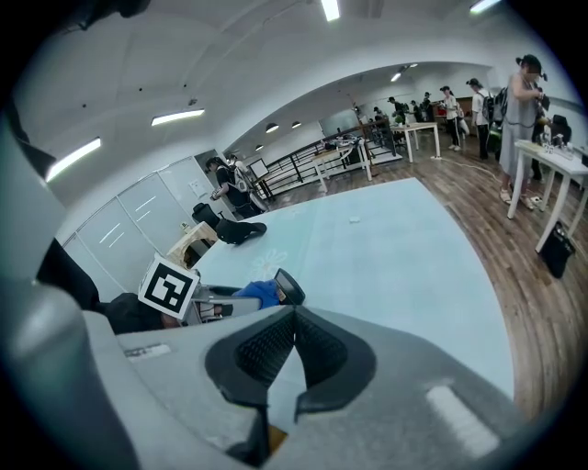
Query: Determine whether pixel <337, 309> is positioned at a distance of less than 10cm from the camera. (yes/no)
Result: no
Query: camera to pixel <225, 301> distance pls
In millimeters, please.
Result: 195mm
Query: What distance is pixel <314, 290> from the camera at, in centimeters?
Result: 30.0cm
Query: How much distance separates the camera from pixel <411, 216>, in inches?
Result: 13.1in
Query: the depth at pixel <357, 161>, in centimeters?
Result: 316.3cm
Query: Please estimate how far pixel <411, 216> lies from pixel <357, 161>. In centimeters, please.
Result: 362.1cm
